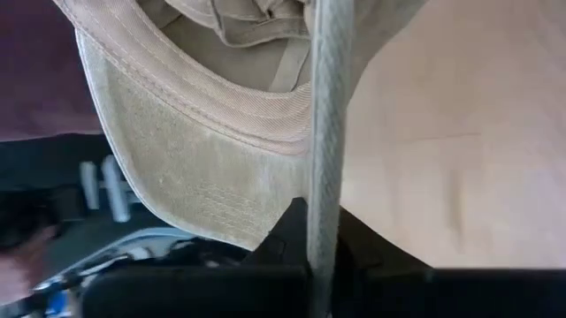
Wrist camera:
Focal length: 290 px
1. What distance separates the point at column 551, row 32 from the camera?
12.1 centimeters
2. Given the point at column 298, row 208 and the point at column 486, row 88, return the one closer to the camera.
the point at column 298, row 208
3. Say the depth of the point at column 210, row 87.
15.2 centimeters
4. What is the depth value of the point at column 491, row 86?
13.9 centimeters
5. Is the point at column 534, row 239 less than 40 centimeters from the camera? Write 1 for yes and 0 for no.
1
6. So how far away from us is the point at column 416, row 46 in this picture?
16.0 centimeters
